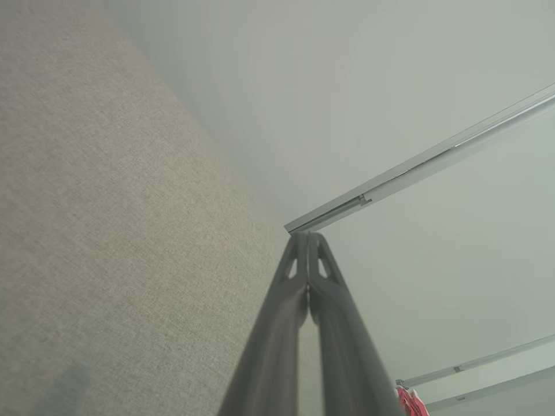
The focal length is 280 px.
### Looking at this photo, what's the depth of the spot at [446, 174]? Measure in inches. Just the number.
28.3

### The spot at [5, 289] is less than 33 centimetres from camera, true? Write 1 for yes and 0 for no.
1

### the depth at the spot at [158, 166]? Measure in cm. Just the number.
27.1

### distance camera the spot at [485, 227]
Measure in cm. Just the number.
77.9

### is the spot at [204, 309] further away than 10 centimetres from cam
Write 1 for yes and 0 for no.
1

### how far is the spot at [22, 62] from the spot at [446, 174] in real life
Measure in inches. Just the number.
31.8

